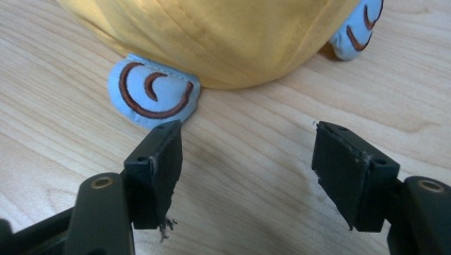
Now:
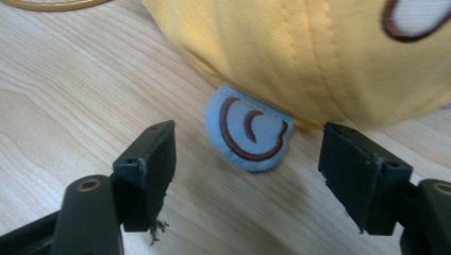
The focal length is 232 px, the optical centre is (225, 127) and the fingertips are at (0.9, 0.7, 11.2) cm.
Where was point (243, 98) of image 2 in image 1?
[149, 64]
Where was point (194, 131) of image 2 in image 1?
[105, 100]
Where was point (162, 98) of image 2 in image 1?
[77, 75]
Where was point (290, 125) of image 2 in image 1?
[197, 86]
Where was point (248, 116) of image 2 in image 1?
[150, 77]
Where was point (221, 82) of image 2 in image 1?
[126, 50]
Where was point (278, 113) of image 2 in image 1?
[184, 75]
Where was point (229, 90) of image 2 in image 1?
[135, 58]
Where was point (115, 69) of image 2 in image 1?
[30, 52]
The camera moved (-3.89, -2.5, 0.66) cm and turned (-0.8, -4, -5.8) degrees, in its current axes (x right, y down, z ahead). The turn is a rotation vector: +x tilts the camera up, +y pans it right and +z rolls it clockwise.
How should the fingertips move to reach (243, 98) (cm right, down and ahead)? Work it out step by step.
Same point in image 1: (149, 64)
Lens distortion: small
Corrected for the turn = (149, 64) rotated by (0.8, 4, 5.8) degrees = (173, 55)
Disparity in x = 173 - 243 = -70 px
Pixels from centre = 173 - 225 = -52 px
Depth = (focal length * move right - pixels from centre * move ahead) / disparity = (232 * (-3.89) - (-52) * 0.66) / (-70) = (-902.48 - (-34.32)) / (-70) = -868.16 / (-70) = 12.4 cm
Right of the camera = (x - centre x) * depth / focal length = (243 - 225) * 12.4 / 232 = 1.0 cm
Down from the camera = (y - centre y) * depth / focal length = (98 - 127) * 12.4 / 232 = -1.6 cm
Offset = (right, down, depth) - fingertips = (1.0, -1.6, 12.4) - (0.9, 0.7, 11.2) = (0.1, -2.3, 1.2) cm
Between the fingers? no
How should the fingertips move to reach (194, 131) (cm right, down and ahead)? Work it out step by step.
Same point in image 1: (105, 100)
Lens distortion: small
Corrected for the turn = (105, 100) rotated by (0.8, 4, 5.8) degrees = (128, 87)
Disparity in x = 128 - 194 = -66 px
Pixels from centre = 128 - 225 = -97 px
Depth = (focal length * move right - pixels from centre * move ahead) / disparity = (232 * (-3.89) - (-97) * 0.66) / (-66) = (-902.48 - (-64.02)) / (-66) = -838.46 / (-66) = 12.7 cm
Right of the camera = (x - centre x) * depth / focal length = (194 - 225) * 12.7 / 232 = -1.7 cm
Down from the camera = (y - centre y) * depth / focal length = (131 - 127) * 12.7 / 232 = 0.2 cm
Offset = (right, down, depth) - fingertips = (-1.7, 0.2, 12.7) - (0.9, 0.7, 11.2) = (-2.6, -0.5, 1.5) cm
Between the fingers? no
